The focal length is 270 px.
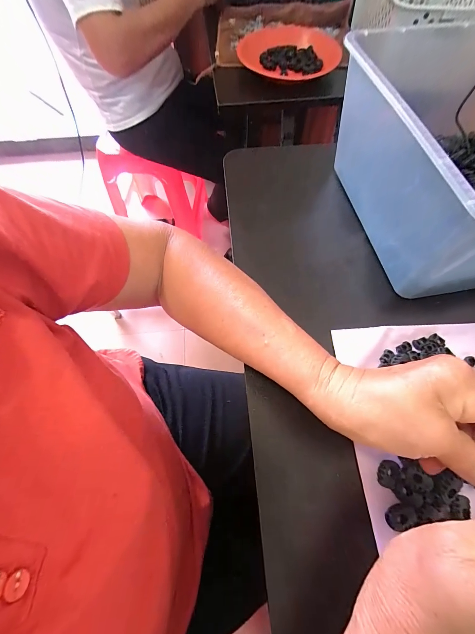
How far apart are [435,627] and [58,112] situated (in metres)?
2.51

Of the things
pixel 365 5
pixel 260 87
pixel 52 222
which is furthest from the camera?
pixel 365 5

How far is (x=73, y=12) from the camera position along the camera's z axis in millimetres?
488

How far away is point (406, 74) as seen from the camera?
44.1 cm

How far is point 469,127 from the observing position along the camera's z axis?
16.24 inches

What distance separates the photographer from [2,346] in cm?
15.8

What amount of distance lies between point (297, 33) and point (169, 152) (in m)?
0.42

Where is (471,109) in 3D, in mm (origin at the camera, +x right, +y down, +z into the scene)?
(339, -299, 396)

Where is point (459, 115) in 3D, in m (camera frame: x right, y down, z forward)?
(0.325, -0.294, 0.400)

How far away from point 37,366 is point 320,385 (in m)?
0.19

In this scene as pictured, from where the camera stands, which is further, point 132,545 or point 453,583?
point 132,545

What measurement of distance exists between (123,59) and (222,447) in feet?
2.55

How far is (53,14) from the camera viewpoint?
588 millimetres

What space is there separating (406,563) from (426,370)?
105 mm

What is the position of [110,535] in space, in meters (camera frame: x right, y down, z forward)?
(-0.085, 0.146, 0.183)

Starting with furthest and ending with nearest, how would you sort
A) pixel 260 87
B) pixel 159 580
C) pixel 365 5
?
1. pixel 365 5
2. pixel 260 87
3. pixel 159 580

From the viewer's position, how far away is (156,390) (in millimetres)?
388

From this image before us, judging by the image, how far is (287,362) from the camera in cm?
21.2

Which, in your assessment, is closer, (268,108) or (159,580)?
(159,580)

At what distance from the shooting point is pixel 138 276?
0.25m

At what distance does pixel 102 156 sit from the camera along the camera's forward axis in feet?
3.10

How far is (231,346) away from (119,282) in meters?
0.11

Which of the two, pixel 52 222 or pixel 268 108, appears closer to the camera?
pixel 52 222
